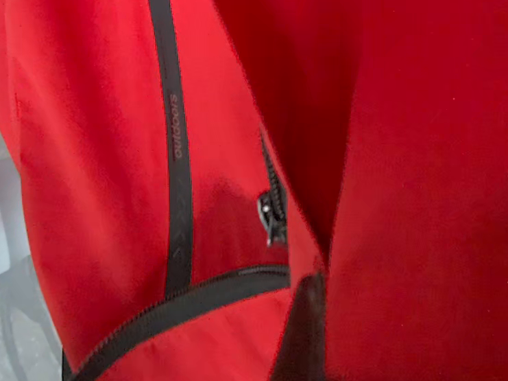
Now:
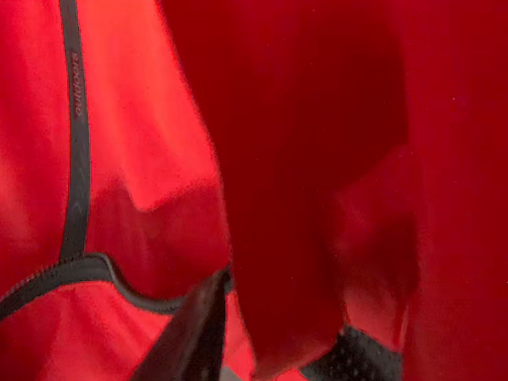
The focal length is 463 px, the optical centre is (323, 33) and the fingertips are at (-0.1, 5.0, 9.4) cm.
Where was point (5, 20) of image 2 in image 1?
[100, 69]
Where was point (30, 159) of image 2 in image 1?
[127, 202]
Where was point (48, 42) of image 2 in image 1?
[144, 85]
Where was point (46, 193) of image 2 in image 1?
[142, 234]
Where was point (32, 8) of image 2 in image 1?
[127, 54]
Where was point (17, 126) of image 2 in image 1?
[113, 171]
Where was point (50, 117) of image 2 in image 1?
[145, 158]
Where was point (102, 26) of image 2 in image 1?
[200, 61]
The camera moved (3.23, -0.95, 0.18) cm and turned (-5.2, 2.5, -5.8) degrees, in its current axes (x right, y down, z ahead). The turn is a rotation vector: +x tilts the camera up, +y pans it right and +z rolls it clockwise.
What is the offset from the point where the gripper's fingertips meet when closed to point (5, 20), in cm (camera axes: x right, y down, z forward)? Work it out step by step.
Match in image 1: (100, 69)
Lens distortion: small
Without the rotation = (100, 69) rotated by (5.2, -2.5, 5.8) degrees = (74, 3)
Shift in x = 74 - 5 = 69 px
Pixels from centre = 74 - 323 = -249 px
Depth = (focal length * move right - pixels from centre * move ahead) / shift = (463 * 3.23 - (-249) * 0.18) / 69 = (1495.49 - (-44.82)) / 69 = 1540.31 / 69 = 22.3 cm
Right of the camera = (x - centre x) * depth / focal length = (5 - 323) * 22.3 / 463 = -15.3 cm
Down from the camera = (y - centre y) * depth / focal length = (20 - 33) * 22.3 / 463 = -0.6 cm
Offset = (right, down, depth) - fingertips = (-15.3, -0.6, 22.3) - (-0.1, 5.0, 9.4) = (-15.2, -5.6, 12.9) cm
If I closed now, would that point be between the fingertips? no
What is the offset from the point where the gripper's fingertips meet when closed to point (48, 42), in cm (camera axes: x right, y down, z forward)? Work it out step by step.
Match in image 1: (144, 85)
Lens distortion: small
Without the rotation = (144, 85) rotated by (5.2, -2.5, 5.8) degrees = (119, 24)
Shift in x = 119 - 48 = 71 px
Pixels from centre = 119 - 323 = -204 px
Depth = (focal length * move right - pixels from centre * move ahead) / shift = (463 * 3.23 - (-204) * 0.18) / 71 = (1495.49 - (-36.72)) / 71 = 1532.21 / 71 = 21.6 cm
Right of the camera = (x - centre x) * depth / focal length = (48 - 323) * 21.6 / 463 = -12.8 cm
Down from the camera = (y - centre y) * depth / focal length = (42 - 33) * 21.6 / 463 = 0.4 cm
Offset = (right, down, depth) - fingertips = (-12.8, 0.4, 21.6) - (-0.1, 5.0, 9.4) = (-12.7, -4.6, 12.2) cm
If I closed now, would that point be between the fingertips? no
